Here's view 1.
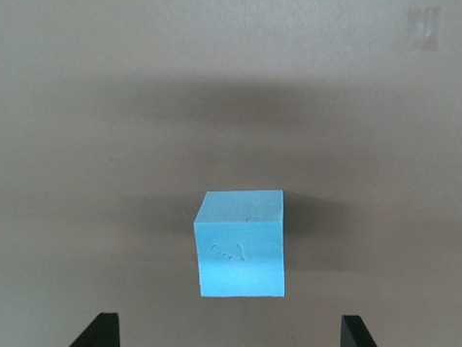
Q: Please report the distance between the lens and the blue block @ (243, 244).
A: 0.242m
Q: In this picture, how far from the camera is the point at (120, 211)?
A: 0.322m
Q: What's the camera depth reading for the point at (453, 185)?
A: 0.282m
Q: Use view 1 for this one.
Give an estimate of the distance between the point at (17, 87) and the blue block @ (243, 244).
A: 0.210m
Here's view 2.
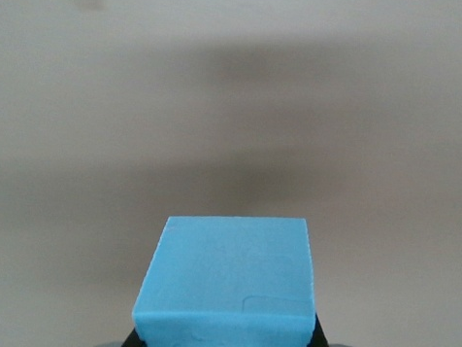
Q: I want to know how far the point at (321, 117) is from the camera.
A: 0.317m
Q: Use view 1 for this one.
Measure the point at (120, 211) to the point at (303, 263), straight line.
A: 0.162m
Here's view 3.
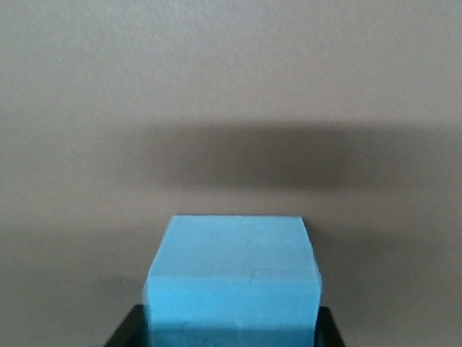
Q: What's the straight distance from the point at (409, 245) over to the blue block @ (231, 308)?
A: 0.104m
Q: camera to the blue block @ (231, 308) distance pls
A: 0.131m
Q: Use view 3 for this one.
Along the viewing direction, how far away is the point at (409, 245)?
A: 0.183m
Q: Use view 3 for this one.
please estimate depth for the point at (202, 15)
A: 0.158m
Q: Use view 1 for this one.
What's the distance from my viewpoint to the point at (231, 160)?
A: 0.296m
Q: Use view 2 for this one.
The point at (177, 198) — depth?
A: 0.357m
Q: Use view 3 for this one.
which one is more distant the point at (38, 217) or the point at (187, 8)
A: The point at (38, 217)
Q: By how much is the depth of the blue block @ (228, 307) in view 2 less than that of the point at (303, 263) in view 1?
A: 0.195m
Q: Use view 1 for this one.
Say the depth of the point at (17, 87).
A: 0.295m
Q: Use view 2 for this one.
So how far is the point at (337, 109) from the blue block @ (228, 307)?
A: 0.232m
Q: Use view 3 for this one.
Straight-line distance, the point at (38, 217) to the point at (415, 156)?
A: 0.181m
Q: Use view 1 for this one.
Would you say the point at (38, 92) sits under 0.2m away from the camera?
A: No
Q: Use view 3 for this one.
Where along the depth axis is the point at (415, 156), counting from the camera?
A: 0.170m
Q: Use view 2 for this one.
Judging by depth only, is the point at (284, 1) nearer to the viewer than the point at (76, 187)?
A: Yes
